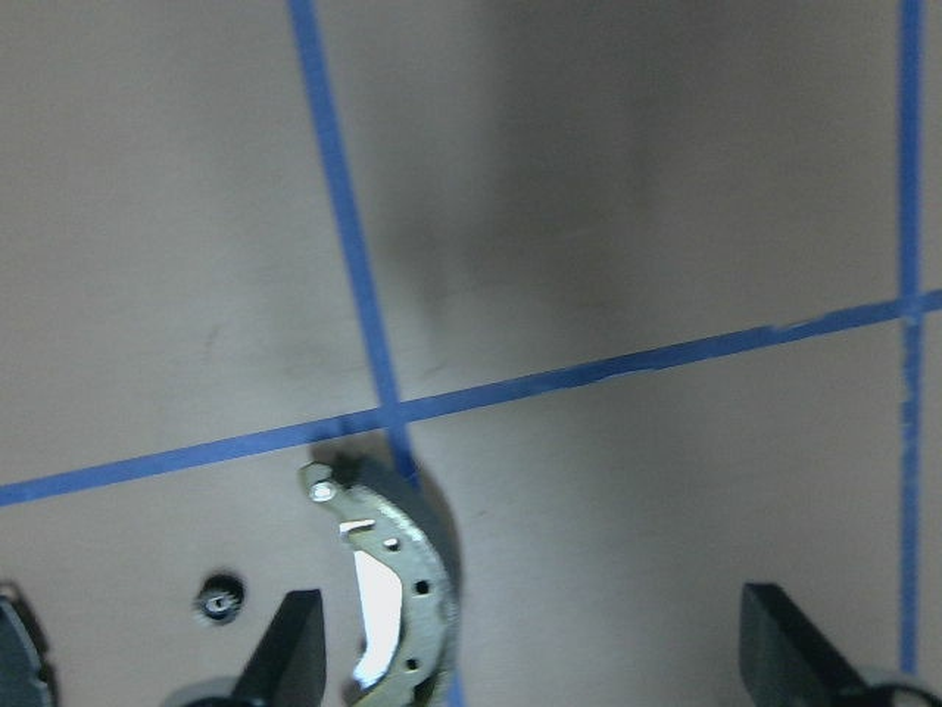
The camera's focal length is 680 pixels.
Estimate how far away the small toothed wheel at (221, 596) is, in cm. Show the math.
Physical size ≈ 2.4 cm
Endpoints: (208, 623), (231, 576)
Apparent size = √((231 - 208)² + (623 - 576)²) = 52 px
Distance from the camera = focal length × physical size / apparent size = 680 × 2.4 / 52 = 31.4 cm
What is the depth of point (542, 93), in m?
0.278
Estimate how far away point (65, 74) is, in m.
0.268
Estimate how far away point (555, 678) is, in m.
0.357
